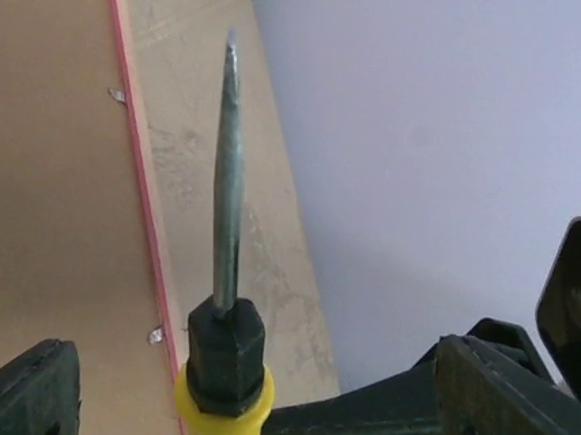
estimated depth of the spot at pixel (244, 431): 0.101 metres
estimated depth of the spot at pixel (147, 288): 0.365 metres
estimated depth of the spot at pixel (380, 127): 0.767 metres
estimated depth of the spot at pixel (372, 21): 0.775 metres
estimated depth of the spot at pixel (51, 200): 0.299 metres
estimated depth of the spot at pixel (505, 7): 0.715 metres
